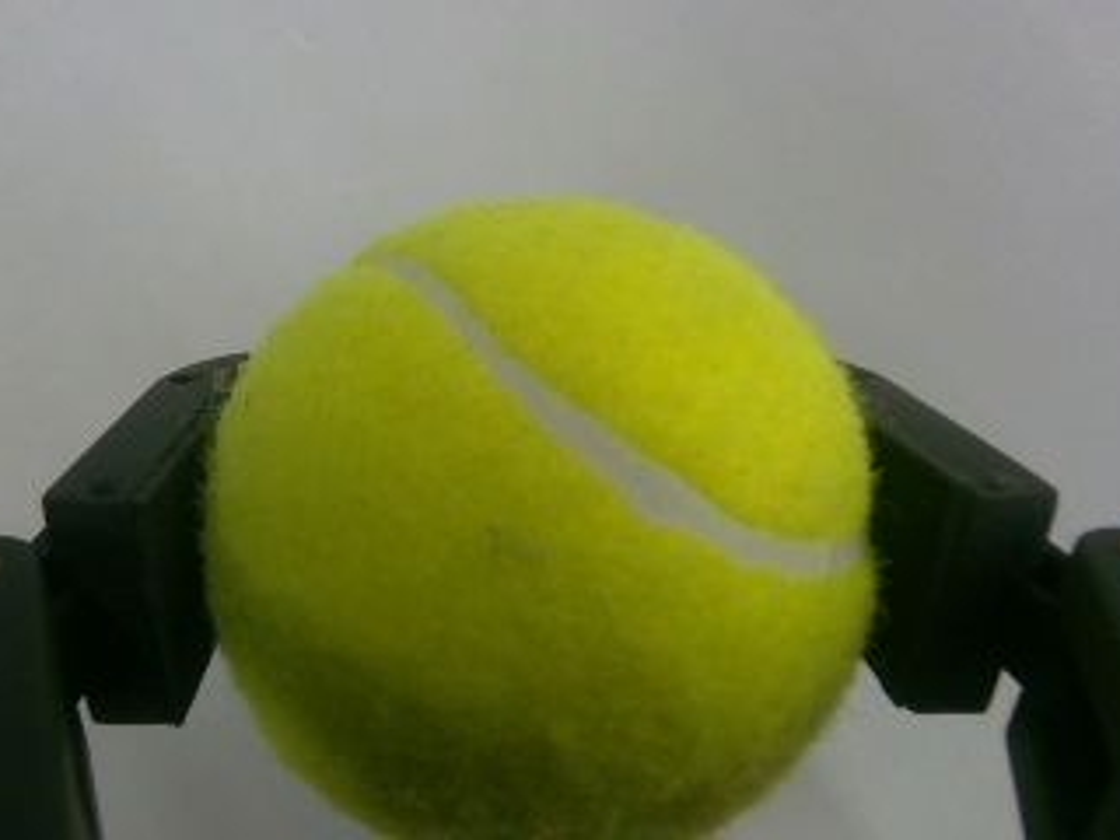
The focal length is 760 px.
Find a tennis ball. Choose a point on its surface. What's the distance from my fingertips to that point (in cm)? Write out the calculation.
Where the fingertips would meet: pixel (517, 463), depth ≈ 11.2 cm
Tennis ball: pixel (544, 582), depth ≈ 6.0 cm
Forward = object depth − fingertip depth = 6.0 − 11.2 = -5.2 cm
Right of the fingertips ≈ -0.2 cm
Down from the fingertips ≈ 0.6 cm
Total distance = √(forward² + right² + down²) = √((-5.2)² + (-0.2)² + 0.6²) = 5.2 cm
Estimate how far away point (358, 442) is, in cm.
6.5
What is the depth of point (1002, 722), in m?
0.146
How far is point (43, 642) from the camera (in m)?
0.062
